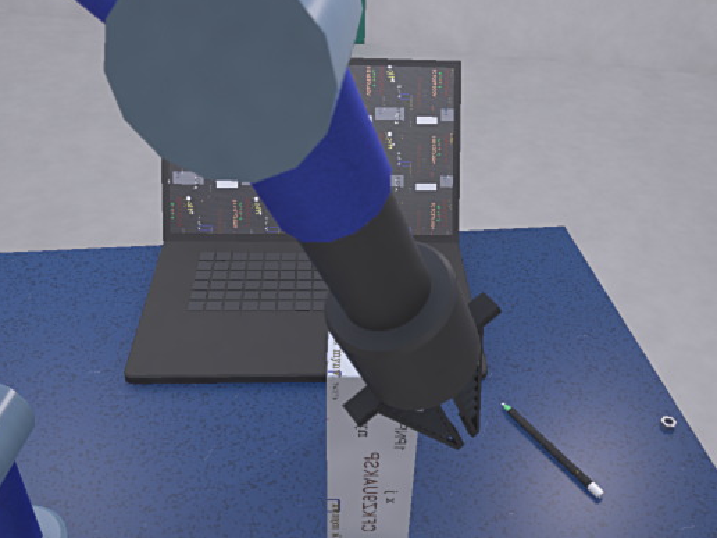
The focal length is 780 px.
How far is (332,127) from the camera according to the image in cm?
23.7

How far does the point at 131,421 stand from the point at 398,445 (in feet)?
1.037

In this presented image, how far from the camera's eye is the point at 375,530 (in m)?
0.573

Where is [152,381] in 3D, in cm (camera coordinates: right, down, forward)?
(-19.9, 11.0, 76.6)

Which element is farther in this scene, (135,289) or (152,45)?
(135,289)

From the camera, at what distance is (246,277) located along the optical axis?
0.898 m

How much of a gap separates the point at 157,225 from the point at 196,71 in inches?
93.61

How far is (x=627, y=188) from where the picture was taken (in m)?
2.791

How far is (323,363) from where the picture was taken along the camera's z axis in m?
0.782

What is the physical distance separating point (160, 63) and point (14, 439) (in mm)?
395

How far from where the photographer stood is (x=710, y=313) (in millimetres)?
2194

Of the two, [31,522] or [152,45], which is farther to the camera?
[31,522]

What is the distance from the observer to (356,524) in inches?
22.39

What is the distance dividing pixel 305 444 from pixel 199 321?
199 millimetres

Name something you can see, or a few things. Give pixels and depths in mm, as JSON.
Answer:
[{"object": "pen", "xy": [555, 452], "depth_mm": 695}]

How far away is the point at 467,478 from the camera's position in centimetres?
67.8

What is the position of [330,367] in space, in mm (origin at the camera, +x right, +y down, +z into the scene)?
(-18, 62, 490)
